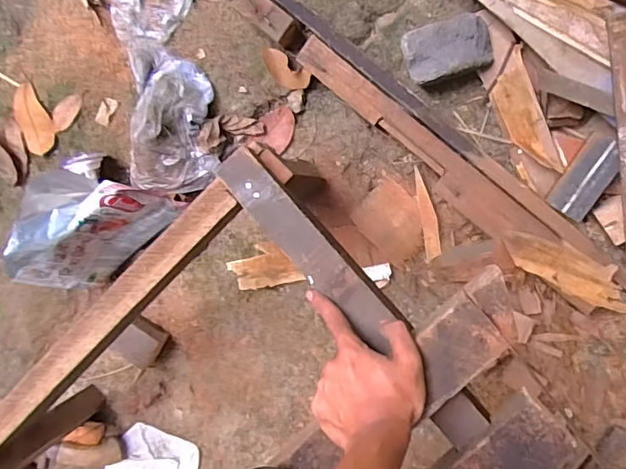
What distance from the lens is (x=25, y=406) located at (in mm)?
629

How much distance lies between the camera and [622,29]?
22.46 inches

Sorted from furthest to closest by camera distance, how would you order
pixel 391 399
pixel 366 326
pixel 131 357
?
pixel 131 357, pixel 366 326, pixel 391 399

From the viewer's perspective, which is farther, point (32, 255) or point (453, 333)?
point (32, 255)

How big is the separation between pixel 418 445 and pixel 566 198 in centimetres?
44.8

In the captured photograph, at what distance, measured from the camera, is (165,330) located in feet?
2.84

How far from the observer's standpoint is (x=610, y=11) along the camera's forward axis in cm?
62.0

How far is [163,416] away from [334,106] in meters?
0.58

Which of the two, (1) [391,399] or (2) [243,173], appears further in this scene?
(2) [243,173]

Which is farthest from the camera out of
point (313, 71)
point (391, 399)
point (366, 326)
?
point (313, 71)

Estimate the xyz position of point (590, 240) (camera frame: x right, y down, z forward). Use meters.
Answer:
(0.407, 0.008, 0.722)

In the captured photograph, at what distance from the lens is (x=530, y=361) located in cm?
76.4

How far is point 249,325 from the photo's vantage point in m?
0.84

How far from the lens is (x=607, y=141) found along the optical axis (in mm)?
659

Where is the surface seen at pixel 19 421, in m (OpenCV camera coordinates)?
(-0.342, 0.218, 0.630)

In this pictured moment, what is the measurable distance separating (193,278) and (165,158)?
0.20 metres

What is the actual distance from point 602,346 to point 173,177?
0.72m

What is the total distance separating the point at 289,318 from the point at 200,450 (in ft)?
0.90

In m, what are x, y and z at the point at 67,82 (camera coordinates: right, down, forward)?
(-0.400, -0.251, 0.856)

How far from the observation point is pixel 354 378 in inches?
17.80

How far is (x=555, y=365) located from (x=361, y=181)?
16.14 inches

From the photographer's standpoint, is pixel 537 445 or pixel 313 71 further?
pixel 313 71

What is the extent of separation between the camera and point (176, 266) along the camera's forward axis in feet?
1.92
